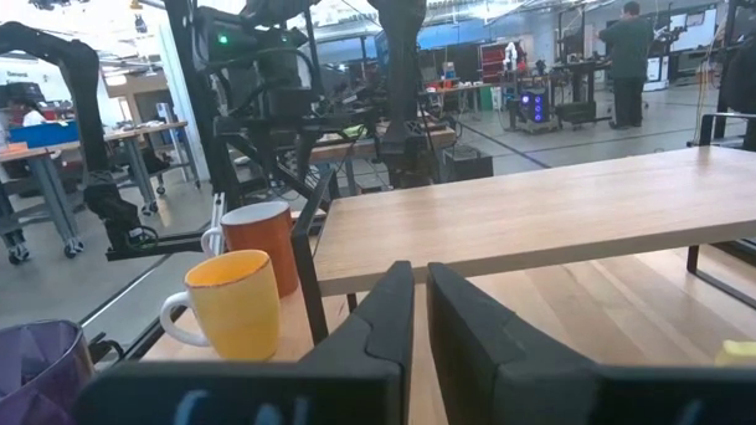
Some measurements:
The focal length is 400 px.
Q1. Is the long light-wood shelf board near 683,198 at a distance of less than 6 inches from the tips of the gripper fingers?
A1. no

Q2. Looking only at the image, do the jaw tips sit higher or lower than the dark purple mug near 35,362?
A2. higher

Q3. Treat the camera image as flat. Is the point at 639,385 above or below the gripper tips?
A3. below

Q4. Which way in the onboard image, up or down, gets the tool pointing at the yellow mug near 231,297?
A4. down

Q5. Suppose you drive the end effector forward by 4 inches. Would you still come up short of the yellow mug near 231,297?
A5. yes

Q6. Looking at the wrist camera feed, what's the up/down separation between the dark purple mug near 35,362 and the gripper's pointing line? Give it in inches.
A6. 3.9 inches down

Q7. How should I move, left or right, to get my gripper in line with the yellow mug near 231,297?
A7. left

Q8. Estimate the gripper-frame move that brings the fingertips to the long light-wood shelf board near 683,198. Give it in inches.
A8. 8.5 inches right, 1.2 inches down, 7.3 inches forward

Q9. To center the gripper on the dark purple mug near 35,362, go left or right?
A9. left

